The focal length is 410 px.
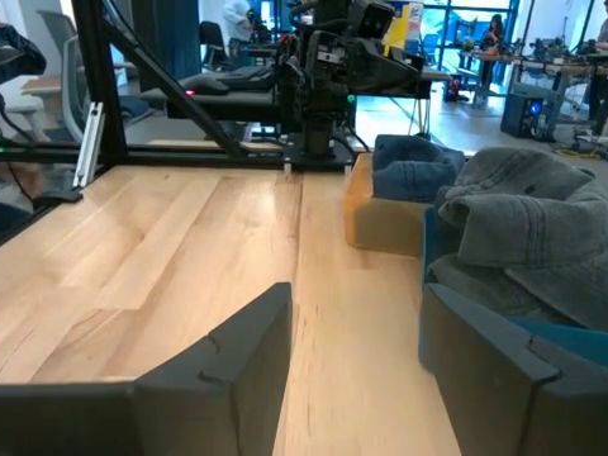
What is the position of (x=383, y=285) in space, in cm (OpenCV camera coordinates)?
(8.1, 5.9, 41.5)

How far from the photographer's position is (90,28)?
648mm

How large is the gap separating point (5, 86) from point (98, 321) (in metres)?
0.692

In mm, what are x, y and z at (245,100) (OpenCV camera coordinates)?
(-142, -311, 1013)

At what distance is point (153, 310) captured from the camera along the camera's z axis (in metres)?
0.375

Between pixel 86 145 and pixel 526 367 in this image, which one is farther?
pixel 86 145

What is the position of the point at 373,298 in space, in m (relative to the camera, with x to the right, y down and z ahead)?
(0.067, 0.068, 0.395)

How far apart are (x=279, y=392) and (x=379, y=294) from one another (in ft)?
1.071

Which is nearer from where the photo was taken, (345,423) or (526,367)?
(526,367)

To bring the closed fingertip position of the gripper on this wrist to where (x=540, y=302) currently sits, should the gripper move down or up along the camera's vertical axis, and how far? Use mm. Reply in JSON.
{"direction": "down", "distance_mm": 33}

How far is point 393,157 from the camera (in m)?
0.481

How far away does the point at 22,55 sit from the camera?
0.804 m

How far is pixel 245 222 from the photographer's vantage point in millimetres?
544

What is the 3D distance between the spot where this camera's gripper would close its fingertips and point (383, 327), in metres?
0.263

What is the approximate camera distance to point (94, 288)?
1.332ft

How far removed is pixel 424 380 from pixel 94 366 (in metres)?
0.248

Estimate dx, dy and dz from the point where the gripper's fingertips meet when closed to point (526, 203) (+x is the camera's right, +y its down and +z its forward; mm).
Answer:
(134, -36, 161)

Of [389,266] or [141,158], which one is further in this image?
[141,158]

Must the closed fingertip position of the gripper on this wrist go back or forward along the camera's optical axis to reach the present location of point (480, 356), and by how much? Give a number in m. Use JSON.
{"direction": "back", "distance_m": 0.034}

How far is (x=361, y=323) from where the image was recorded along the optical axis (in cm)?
36.2

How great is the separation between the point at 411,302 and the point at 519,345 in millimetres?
330

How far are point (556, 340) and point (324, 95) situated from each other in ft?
1.711

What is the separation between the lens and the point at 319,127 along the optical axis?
0.716m

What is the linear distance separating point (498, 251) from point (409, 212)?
177 millimetres

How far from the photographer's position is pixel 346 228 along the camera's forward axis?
488 millimetres

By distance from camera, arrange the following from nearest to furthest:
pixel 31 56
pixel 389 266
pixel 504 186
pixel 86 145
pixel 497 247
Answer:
pixel 497 247 < pixel 504 186 < pixel 389 266 < pixel 86 145 < pixel 31 56

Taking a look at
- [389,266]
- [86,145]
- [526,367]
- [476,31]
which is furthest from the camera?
[476,31]
